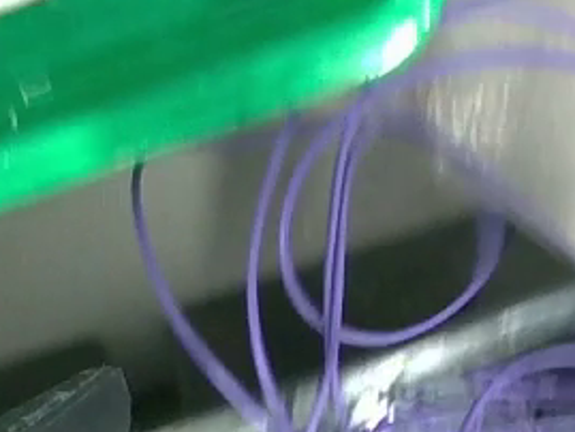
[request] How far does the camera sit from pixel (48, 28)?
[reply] 21.0 cm.
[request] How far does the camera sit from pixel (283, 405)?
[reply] 16.9 cm.
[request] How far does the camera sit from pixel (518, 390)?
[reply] 18.1 cm.
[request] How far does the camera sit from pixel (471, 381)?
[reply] 17.5 cm.
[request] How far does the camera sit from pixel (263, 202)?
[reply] 23.6 cm.
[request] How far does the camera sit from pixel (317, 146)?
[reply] 23.4 cm.
